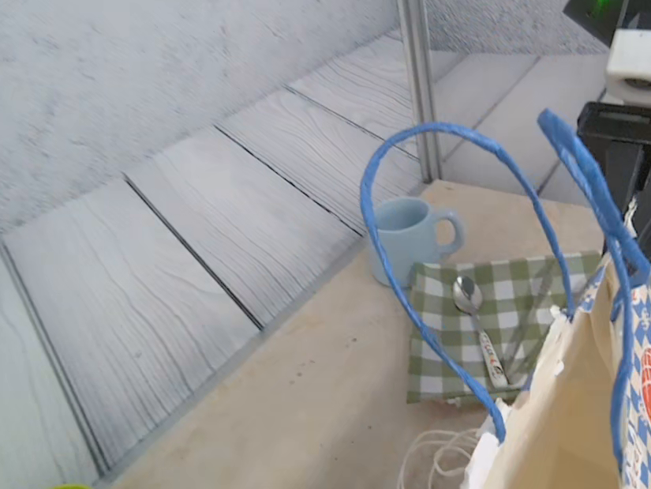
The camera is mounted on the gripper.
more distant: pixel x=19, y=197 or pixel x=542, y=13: Pixel x=542, y=13.
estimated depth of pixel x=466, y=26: 82 cm.
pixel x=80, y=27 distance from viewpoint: 54 cm.
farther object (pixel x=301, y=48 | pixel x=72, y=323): Pixel x=301, y=48.
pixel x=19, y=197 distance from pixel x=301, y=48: 37 cm.
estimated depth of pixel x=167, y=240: 62 cm.
